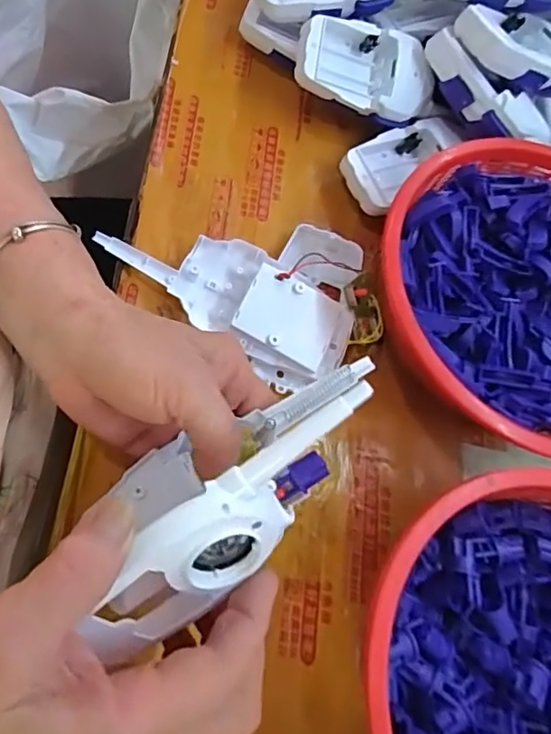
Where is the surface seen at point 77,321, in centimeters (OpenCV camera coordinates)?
(-9.1, -2.3, 24.2)

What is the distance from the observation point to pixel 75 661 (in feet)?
0.731

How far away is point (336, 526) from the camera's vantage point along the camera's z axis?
1.200ft

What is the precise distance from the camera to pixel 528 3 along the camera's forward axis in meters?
0.372

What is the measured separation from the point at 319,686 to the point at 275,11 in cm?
41.6

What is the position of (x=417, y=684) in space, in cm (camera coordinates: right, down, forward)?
(5.8, 13.4, 32.2)

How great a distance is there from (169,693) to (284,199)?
294 millimetres

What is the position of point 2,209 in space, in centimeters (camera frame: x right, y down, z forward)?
(-14.1, -8.2, 25.5)

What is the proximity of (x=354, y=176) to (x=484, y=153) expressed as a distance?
0.262ft

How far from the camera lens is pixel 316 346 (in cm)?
34.8

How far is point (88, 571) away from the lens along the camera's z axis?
214mm

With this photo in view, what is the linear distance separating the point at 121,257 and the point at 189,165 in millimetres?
95

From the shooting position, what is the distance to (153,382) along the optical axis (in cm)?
24.3

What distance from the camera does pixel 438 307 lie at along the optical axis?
35.3 centimetres

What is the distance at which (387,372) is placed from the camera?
15.21 inches

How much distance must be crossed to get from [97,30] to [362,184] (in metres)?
0.574

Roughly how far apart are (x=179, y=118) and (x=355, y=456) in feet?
0.854

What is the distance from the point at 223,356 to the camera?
0.895ft
